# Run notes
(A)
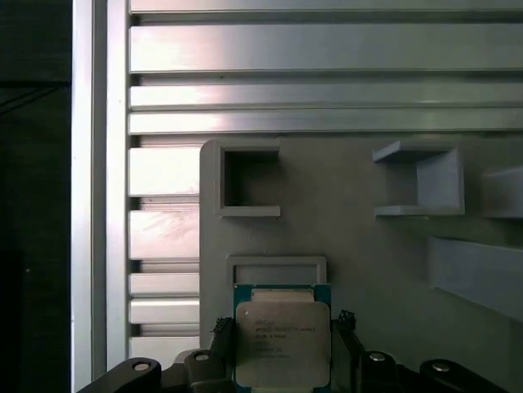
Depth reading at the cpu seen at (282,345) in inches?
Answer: 5.9 inches
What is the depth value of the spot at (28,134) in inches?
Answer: 41.9 inches
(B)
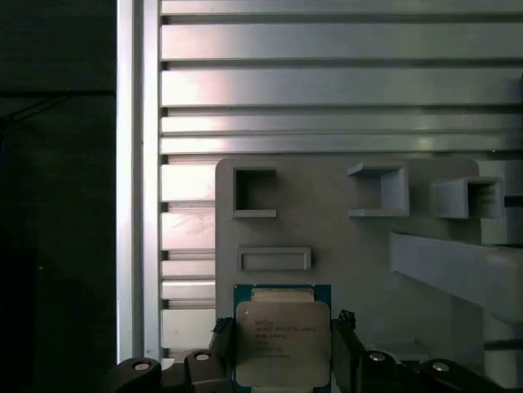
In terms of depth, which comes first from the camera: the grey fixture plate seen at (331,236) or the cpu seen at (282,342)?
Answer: the cpu
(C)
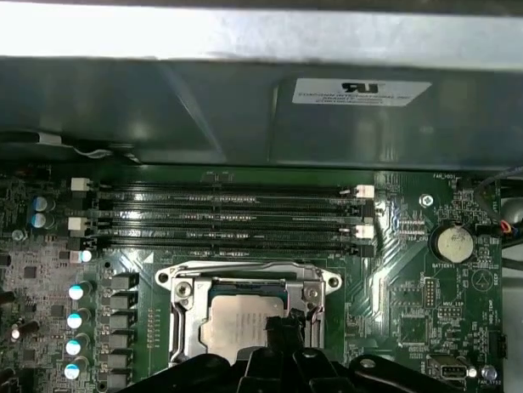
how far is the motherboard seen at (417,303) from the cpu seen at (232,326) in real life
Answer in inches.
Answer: 4.1 inches
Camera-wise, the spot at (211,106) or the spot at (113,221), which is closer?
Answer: the spot at (211,106)
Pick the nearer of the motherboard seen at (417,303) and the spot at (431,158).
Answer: the spot at (431,158)
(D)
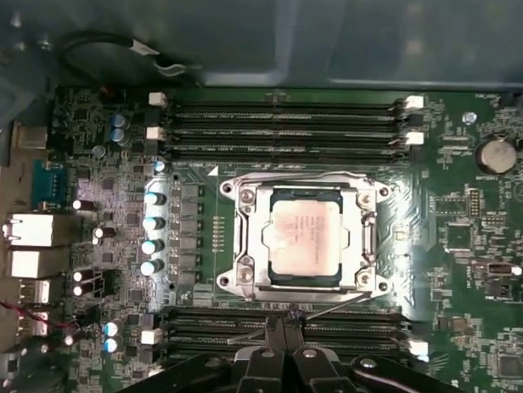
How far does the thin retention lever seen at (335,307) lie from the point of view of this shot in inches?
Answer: 7.8 inches
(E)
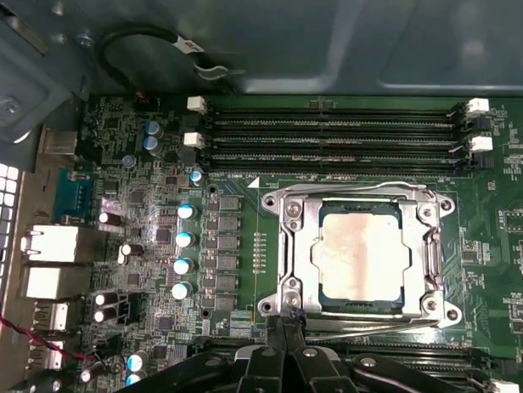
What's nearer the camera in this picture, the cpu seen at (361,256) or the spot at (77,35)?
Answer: the spot at (77,35)
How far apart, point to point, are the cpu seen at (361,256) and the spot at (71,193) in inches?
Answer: 6.3 inches
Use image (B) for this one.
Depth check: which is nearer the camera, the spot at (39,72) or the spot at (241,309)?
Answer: the spot at (241,309)
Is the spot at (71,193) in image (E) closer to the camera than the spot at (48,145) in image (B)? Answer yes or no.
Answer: yes
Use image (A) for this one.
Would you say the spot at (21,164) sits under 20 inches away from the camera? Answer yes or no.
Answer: no
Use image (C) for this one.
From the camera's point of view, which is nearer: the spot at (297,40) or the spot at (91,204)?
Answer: the spot at (297,40)
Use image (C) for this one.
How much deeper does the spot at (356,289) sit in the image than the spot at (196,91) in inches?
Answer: 4.0 inches
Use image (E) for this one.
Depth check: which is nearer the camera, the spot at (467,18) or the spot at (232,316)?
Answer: the spot at (467,18)
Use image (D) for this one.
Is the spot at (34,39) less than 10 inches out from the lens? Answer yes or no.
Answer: yes
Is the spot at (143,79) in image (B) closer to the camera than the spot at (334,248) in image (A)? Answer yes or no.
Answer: no
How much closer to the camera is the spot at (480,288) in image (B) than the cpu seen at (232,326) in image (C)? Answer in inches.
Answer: 1.0 inches
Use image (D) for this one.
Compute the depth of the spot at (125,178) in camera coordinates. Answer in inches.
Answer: 8.3 inches
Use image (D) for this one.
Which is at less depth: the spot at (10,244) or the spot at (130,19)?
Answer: the spot at (130,19)
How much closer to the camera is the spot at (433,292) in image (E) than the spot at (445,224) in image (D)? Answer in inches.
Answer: 1.4 inches
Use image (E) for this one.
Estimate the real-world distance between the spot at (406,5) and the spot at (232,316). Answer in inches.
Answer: 6.4 inches
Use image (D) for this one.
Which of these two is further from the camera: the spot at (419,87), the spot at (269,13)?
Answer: the spot at (419,87)
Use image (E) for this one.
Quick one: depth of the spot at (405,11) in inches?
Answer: 5.2 inches
